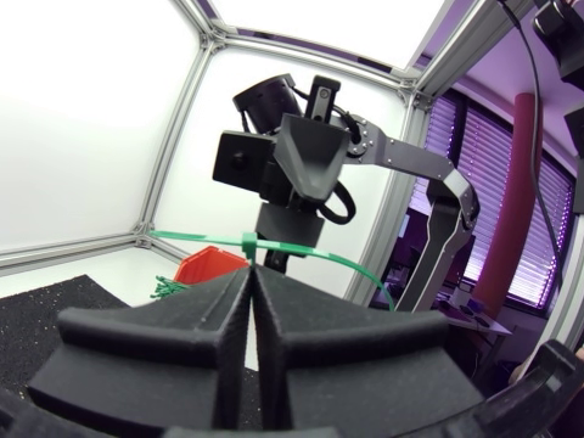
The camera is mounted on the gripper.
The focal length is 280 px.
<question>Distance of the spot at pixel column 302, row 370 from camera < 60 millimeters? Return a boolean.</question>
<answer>True</answer>
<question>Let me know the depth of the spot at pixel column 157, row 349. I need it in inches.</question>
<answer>1.4 inches</answer>
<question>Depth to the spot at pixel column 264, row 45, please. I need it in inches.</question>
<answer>30.2 inches</answer>
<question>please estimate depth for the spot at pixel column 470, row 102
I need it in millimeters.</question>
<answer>2141 millimeters</answer>
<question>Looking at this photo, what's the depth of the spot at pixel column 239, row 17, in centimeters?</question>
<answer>64.4 centimeters</answer>
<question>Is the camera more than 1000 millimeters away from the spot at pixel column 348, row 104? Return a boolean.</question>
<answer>False</answer>
